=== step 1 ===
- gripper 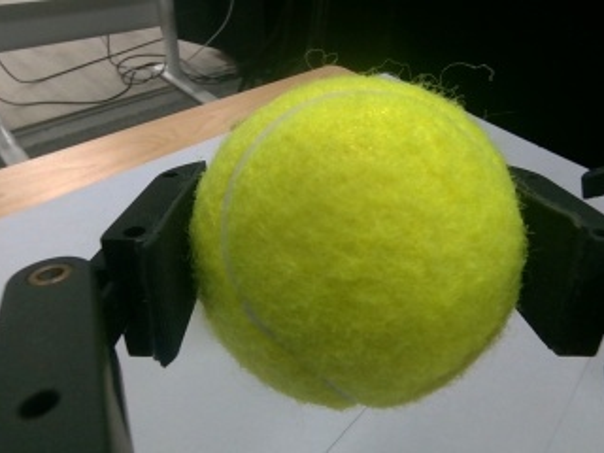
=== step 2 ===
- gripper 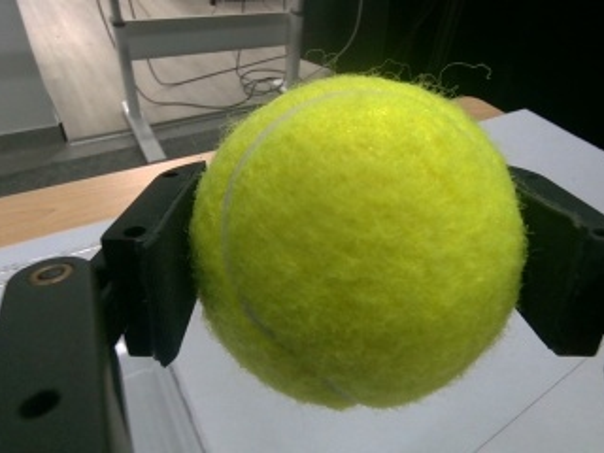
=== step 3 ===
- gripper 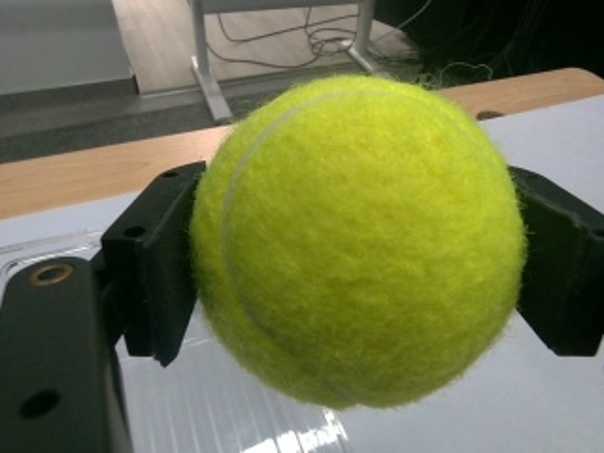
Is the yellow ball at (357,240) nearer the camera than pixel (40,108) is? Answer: Yes
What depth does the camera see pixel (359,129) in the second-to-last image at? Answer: Approx. 7.4 centimetres
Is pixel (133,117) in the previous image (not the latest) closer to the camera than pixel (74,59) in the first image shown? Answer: Yes
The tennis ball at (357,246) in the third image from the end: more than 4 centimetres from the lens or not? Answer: Yes
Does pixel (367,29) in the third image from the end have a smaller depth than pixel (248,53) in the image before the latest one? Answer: Yes
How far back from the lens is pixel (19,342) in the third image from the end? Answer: Approx. 6.0 centimetres
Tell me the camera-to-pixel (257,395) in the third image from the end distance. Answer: Approx. 24.8 centimetres
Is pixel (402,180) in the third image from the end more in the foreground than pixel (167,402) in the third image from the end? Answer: Yes
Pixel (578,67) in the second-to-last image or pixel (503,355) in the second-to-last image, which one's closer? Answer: Pixel (503,355) in the second-to-last image
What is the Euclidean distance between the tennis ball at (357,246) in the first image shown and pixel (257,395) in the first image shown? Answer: Approx. 20.6 centimetres
